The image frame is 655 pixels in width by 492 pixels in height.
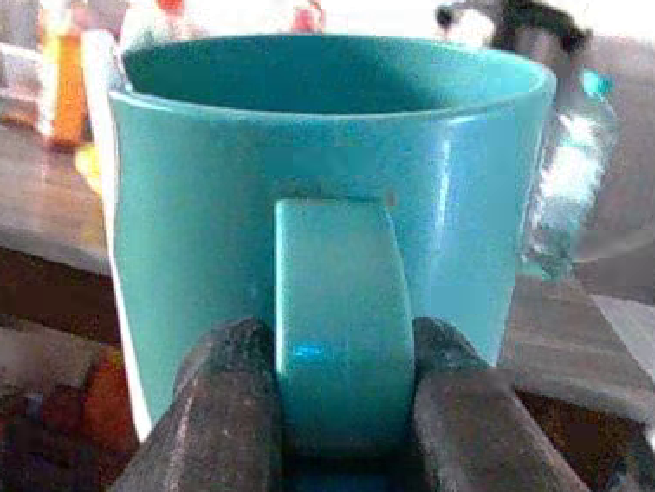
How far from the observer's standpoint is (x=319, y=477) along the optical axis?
0.08 metres

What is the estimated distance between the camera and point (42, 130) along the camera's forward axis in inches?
34.40

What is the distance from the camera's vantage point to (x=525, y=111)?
0.11 metres

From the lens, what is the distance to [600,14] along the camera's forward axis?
1021 mm

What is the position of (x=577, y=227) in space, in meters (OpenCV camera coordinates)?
(0.277, -0.018, 0.811)

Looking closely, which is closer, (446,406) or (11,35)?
(446,406)

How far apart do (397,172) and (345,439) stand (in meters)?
0.04

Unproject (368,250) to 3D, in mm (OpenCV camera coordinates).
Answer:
(5, 1, 84)

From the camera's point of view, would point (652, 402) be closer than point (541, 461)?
No

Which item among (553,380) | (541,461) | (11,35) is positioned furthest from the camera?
(11,35)

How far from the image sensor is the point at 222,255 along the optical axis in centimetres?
9.9

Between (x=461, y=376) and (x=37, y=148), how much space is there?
0.90 m

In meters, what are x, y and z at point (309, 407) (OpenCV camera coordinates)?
(-0.002, 0.017, 0.073)

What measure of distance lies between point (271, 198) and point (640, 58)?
1.06m

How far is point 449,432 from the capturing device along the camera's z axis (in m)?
0.07

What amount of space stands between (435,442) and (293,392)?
16mm

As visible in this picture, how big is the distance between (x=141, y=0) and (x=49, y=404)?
0.64 meters

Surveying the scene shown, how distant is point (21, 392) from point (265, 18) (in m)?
0.71

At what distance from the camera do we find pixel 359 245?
0.08 metres

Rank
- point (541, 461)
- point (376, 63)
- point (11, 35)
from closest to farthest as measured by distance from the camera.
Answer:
point (541, 461), point (376, 63), point (11, 35)

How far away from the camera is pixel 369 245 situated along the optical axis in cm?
8.4

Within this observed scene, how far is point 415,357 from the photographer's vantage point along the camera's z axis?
8.0 centimetres

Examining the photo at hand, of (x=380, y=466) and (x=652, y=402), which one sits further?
(x=652, y=402)
